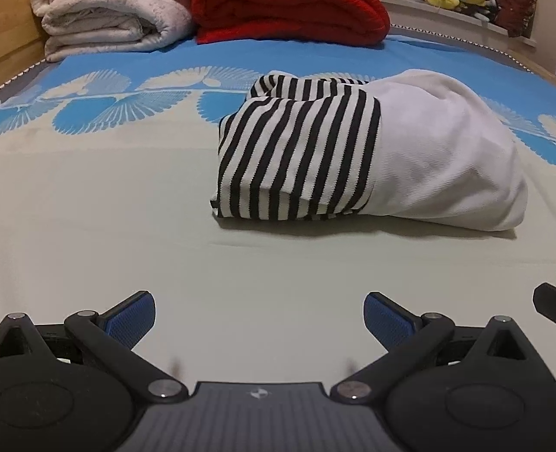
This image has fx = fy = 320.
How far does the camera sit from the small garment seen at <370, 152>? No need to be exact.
25 cm

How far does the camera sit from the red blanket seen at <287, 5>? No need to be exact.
74 cm

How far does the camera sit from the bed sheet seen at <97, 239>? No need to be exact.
28 cm

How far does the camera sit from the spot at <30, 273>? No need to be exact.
24 cm

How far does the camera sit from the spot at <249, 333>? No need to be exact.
22 cm

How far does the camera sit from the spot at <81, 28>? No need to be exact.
75 cm

